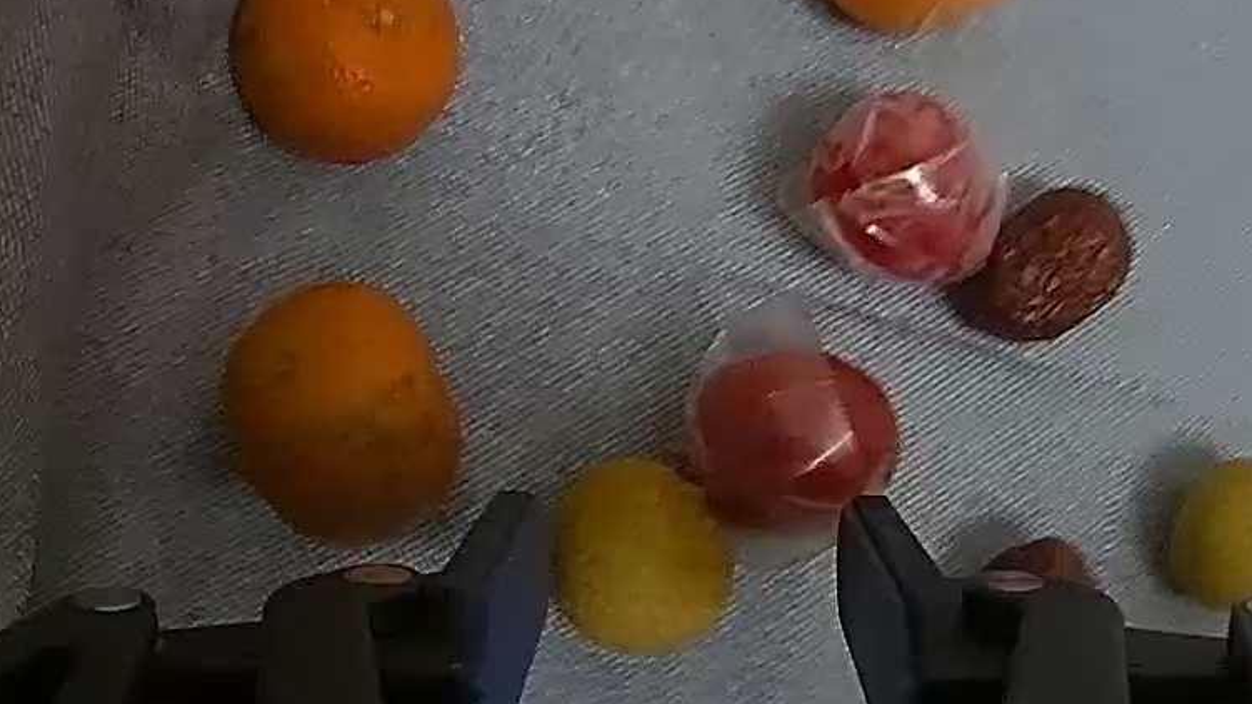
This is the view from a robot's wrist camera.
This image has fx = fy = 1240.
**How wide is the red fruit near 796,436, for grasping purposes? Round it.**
about 3 cm

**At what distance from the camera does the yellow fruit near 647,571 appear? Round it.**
about 17 cm

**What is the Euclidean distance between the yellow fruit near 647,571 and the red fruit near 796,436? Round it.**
about 3 cm

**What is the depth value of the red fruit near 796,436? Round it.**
about 18 cm

